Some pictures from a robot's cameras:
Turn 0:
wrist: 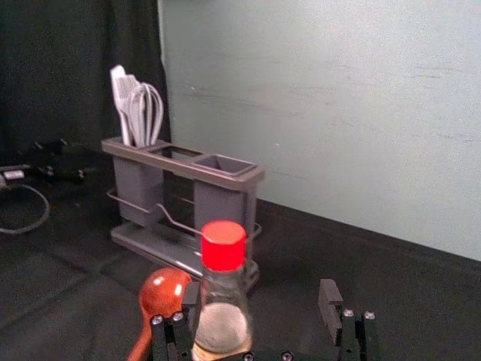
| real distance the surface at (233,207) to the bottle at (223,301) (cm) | 14.6 |
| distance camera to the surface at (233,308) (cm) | 19.9 |
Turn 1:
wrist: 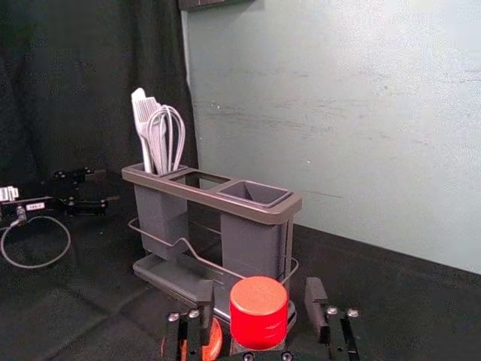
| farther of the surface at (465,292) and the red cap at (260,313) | surface at (465,292) |
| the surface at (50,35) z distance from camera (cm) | 74.8 |
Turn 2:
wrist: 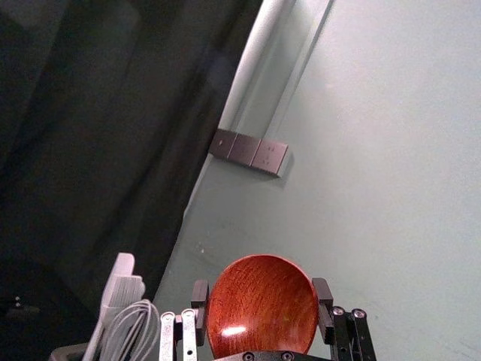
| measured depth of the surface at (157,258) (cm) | 93.0 |
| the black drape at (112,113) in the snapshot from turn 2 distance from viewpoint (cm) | 79.0 |
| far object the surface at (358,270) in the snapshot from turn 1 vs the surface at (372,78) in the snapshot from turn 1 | surface at (372,78) in the snapshot from turn 1 |
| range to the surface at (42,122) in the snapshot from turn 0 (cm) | 84.9 |
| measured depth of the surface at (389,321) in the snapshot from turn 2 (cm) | 63.0 |
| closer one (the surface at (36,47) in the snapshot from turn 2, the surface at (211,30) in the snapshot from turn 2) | surface at (36,47) in the snapshot from turn 2 |
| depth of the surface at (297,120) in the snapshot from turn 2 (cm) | 85.8 |
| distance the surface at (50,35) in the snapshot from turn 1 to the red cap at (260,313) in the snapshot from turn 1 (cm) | 89.6 |
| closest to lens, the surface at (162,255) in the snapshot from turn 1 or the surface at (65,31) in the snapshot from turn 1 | surface at (162,255) in the snapshot from turn 1 |
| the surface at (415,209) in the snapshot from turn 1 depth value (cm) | 72.6 |
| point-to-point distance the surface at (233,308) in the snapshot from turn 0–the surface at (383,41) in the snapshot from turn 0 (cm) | 72.4 |
